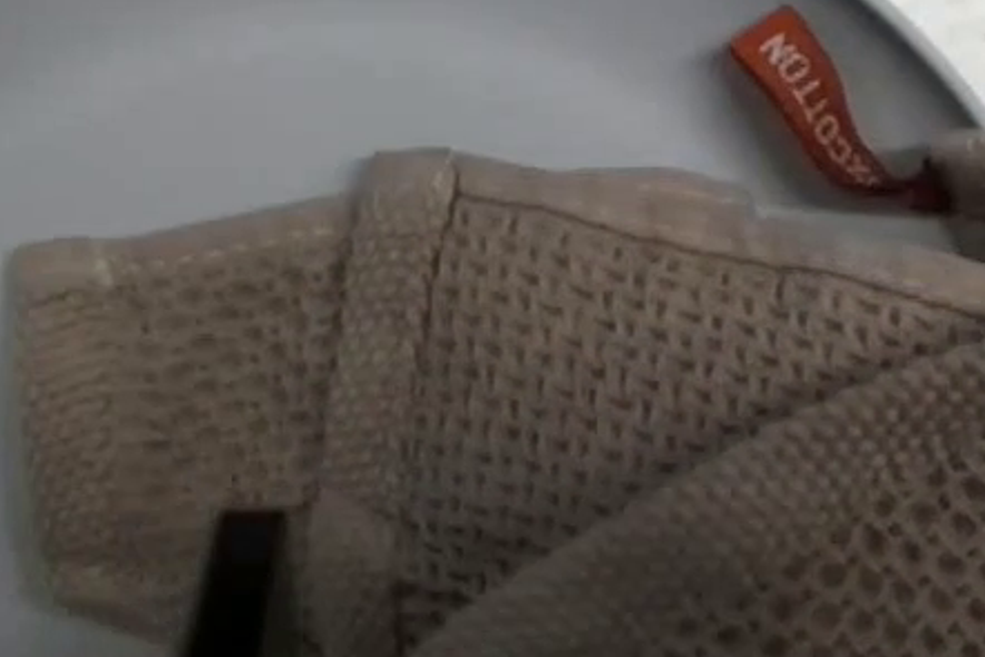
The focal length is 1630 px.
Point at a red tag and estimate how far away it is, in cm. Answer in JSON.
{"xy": [781, 56], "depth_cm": 25.7}
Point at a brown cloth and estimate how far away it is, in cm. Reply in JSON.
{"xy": [723, 468], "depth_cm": 22.0}
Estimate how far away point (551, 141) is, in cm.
26.9
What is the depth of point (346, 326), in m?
0.26
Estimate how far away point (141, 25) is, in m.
0.27
